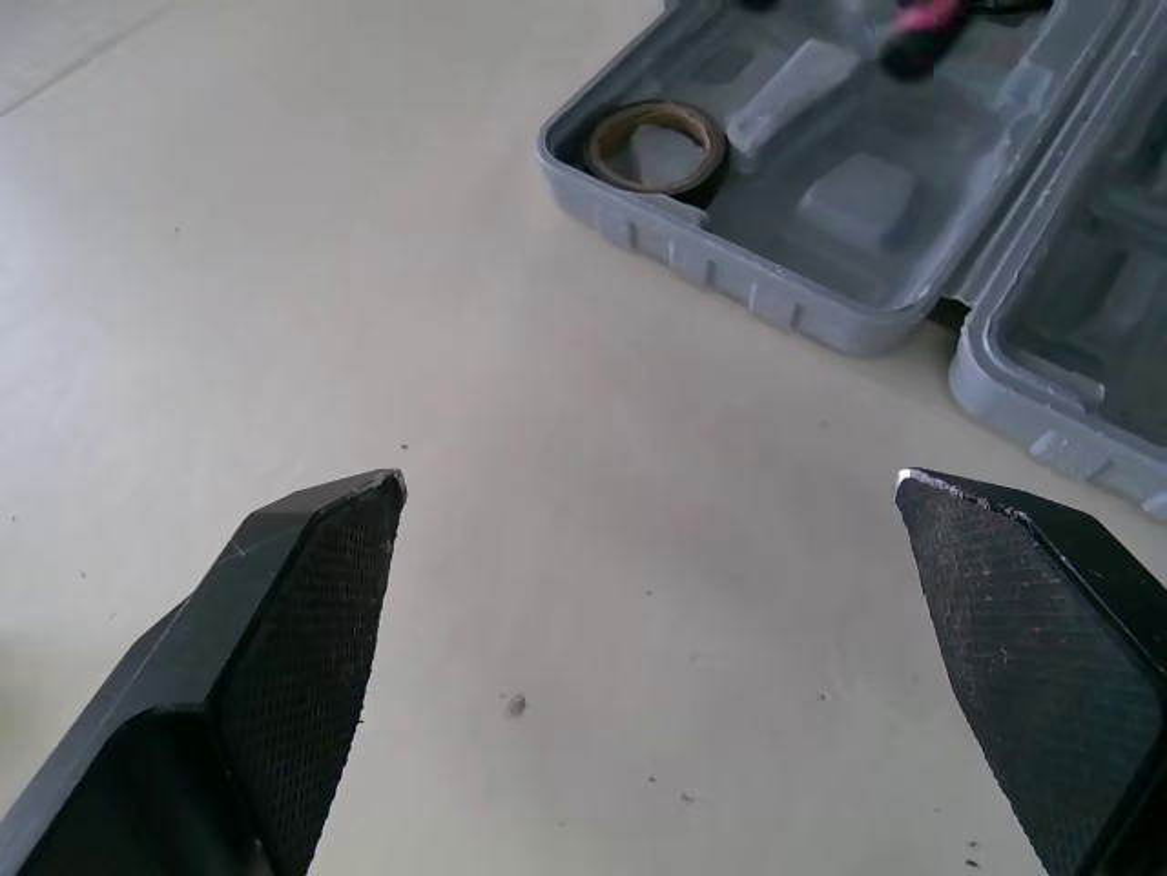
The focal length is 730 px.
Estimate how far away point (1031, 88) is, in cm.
21.4
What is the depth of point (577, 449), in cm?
17.8
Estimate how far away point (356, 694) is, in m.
0.083
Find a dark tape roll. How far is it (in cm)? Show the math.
Position in the image: (686, 119)
Edge pixels: (591, 132), (726, 164)
Size in the image = √((726 - 591)² + (164 - 132)²) = 139 px
True size ≈ 4.1 cm
Distance = focal length · true size / size in the image = 730 · 4.1 / 139 = 21.5 cm
